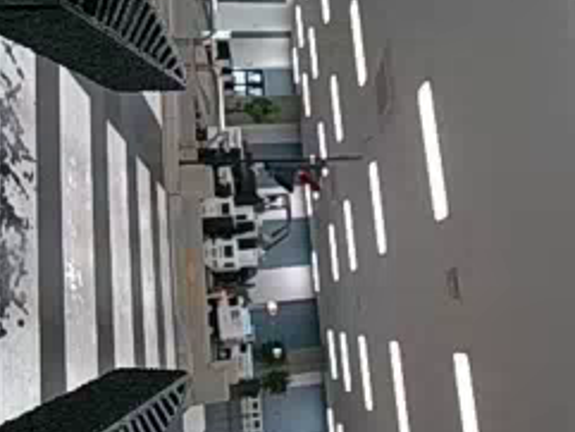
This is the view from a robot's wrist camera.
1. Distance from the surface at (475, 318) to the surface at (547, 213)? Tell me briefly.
It's about 1.40 m.
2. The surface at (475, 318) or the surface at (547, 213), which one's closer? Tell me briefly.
The surface at (547, 213) is closer to the camera.
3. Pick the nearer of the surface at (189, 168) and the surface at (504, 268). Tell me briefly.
The surface at (504, 268) is the nearer one.
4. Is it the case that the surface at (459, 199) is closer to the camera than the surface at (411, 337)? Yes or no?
Yes.
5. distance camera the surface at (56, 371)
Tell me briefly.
Depth: 2.96 m.
